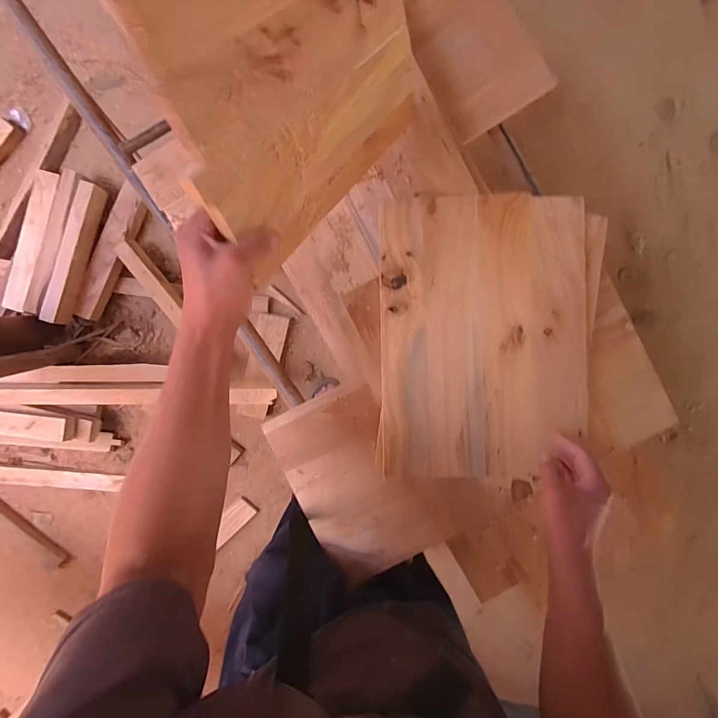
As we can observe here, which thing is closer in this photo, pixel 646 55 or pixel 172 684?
pixel 172 684

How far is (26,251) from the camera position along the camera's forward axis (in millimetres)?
1101

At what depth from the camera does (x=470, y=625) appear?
56.45 inches

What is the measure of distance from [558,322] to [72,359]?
4.211 feet

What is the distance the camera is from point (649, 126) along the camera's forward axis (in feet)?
3.932

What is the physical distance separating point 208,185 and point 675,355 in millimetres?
1616

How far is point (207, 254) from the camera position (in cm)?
33.9

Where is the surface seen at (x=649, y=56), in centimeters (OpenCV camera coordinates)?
(85.2, -88.7, 114.2)

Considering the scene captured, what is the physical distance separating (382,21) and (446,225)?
0.251 meters

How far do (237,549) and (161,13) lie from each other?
56.43 inches

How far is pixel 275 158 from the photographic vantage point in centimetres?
37.7

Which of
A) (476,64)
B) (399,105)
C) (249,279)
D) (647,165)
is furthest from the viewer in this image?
(647,165)

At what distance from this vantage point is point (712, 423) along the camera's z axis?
1392mm

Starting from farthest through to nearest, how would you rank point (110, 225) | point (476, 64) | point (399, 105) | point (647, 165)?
point (647, 165), point (110, 225), point (476, 64), point (399, 105)

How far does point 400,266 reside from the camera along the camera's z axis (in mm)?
560

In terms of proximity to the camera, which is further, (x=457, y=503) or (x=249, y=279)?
(x=457, y=503)

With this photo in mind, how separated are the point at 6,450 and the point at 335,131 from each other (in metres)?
1.479

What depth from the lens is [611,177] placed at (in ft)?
4.146

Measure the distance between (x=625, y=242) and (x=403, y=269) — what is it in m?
1.078

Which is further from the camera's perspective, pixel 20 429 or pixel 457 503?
pixel 20 429

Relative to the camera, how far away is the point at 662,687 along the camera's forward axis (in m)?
1.529

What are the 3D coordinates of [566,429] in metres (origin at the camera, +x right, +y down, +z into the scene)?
(0.302, 0.102, 0.566)

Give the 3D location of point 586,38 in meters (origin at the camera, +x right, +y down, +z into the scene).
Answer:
(0.658, -0.927, 1.126)
